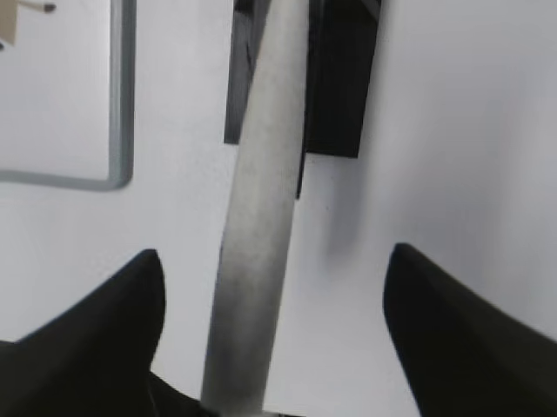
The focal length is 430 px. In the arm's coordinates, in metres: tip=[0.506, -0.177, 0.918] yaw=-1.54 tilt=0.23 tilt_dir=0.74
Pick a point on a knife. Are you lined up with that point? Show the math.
Knife: at (257, 218)
Going straight down, the gripper lands at: (276, 282)
Gap right in the picture ≈ -0.003 m
Gap up in the picture ≈ 0.022 m
Picture right, in the arm's axes = (cos(yaw), sin(yaw)) = (cos(-1.54), sin(-1.54)) = (0.031, -1.000)
Picture up, in the arm's axes = (-sin(yaw), cos(yaw)) = (1.000, 0.031)
Move = gap right * picture right + gap up * picture up = -0.003 * (0.031, -1.000) + 0.022 * (1.000, 0.031) = (0.022, 0.004) m
New position = tip + move = (0.506, -0.177) + (0.022, 0.004) = (0.528, -0.173) m
Distance to move = sqrt(0.022^2 + 0.004^2) = 0.022 m
Lined up (within 0.02 m)? 0.022 >= 0.02, so no
